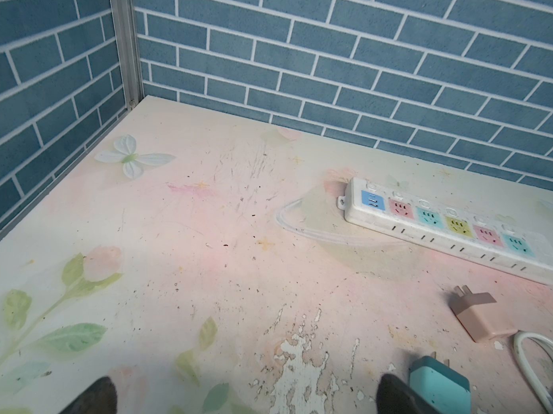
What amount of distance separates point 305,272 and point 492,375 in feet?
0.686

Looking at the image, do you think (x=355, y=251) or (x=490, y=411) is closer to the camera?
(x=490, y=411)

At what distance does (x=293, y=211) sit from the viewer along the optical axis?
1.312ft

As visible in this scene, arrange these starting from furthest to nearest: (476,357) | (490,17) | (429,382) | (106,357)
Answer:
(490,17), (476,357), (429,382), (106,357)

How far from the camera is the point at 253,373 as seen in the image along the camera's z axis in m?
0.230

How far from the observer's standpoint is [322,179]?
48.0 cm

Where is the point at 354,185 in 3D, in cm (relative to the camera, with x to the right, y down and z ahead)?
(11.5, -2.9, 42.9)

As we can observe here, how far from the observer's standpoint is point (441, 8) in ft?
1.630

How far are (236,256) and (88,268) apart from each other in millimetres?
162

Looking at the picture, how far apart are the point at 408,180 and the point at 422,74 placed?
0.190 metres

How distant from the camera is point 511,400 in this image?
0.908 feet

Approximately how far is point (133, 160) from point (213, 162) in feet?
0.411

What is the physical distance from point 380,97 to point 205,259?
48.4 cm

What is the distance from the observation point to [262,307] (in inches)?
10.96

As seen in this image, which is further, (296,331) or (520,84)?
(520,84)

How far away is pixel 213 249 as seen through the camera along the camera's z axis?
0.316 metres

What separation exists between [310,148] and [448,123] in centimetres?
30.5

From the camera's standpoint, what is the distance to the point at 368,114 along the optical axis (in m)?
0.608

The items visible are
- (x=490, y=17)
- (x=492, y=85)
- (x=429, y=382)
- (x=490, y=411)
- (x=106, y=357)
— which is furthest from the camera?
(x=492, y=85)

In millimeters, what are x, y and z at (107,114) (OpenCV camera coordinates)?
(-349, -178, 522)

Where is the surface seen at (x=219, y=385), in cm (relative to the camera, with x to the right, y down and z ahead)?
(-5.0, 14.4, 21.6)

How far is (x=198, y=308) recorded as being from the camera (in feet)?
0.848

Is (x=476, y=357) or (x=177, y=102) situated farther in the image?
(x=177, y=102)
